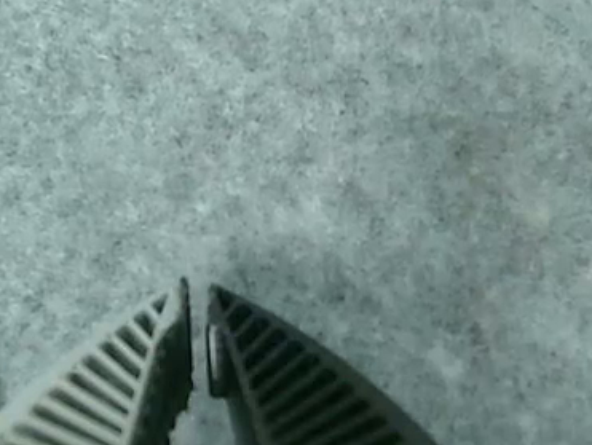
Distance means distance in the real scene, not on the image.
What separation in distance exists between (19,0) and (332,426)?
5.09 inches

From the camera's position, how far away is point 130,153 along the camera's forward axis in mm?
171

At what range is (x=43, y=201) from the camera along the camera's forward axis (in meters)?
0.17

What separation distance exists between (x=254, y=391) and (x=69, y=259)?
0.274 feet

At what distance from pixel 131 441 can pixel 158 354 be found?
20mm

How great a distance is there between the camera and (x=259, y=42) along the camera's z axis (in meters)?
0.18

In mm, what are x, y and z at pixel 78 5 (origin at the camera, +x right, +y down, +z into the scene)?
(-52, -52, 171)

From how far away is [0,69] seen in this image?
16.8 cm

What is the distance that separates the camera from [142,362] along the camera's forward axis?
10.7cm

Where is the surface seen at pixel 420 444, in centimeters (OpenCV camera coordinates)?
(1.5, 2.7, 9.0)

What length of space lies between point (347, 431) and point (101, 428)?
0.03m

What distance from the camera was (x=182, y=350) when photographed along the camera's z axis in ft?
0.41

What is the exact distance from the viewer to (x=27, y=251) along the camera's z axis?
0.548 ft

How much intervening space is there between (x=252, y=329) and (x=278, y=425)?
0.087 feet

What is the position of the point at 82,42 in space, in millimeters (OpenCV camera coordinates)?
(-51, -43, 170)

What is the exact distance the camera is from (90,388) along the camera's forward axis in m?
0.10

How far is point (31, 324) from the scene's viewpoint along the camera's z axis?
16.7 centimetres

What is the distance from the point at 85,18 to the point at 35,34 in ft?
0.04
